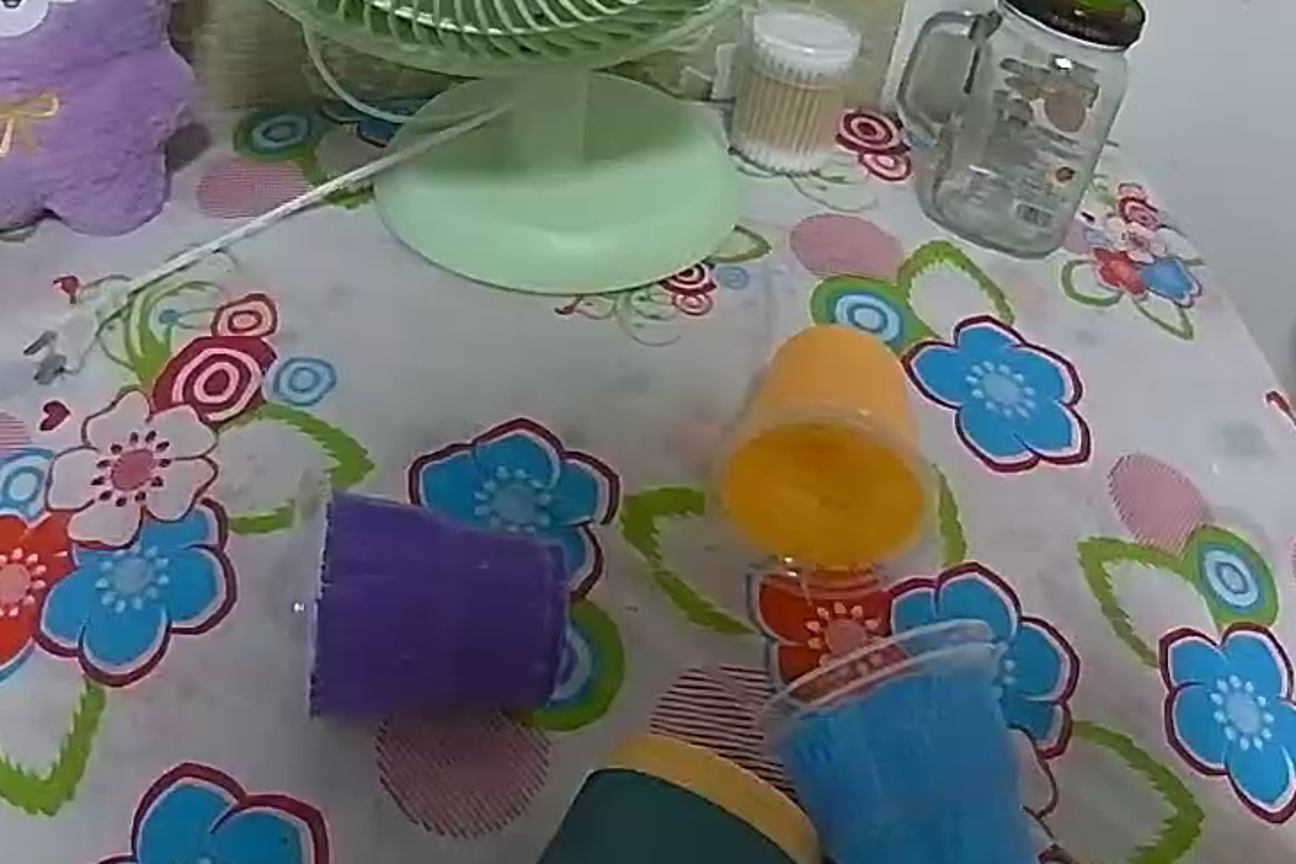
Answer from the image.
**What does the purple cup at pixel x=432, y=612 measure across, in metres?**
0.07

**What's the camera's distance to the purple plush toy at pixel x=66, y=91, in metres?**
0.42

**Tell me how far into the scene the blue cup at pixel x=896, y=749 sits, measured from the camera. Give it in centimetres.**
29

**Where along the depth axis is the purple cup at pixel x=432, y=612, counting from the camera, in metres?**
0.30

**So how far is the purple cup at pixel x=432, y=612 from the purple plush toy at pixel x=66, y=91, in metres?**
0.32

